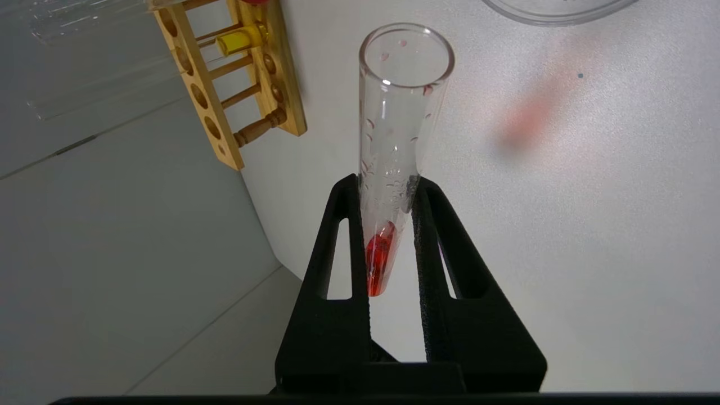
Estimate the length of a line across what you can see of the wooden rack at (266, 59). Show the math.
Real span ≈ 9.4 cm
Edges: (189, 93), (290, 51)
Span in the image = √((290 − 189)² + (93 − 51)²) = 109 px
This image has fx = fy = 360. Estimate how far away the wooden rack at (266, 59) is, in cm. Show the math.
Depth = focal length × real span ÷ span in the image = 360 × 9.4 ÷ 109 = 31.0 cm
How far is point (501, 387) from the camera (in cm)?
6.6
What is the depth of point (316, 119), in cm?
35.8
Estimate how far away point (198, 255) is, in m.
0.63
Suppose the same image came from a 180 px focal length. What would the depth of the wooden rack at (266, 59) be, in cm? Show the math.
Depth = focal length × real span ÷ span in the image = 180 × 9.4 ÷ 109 = 15.5 cm
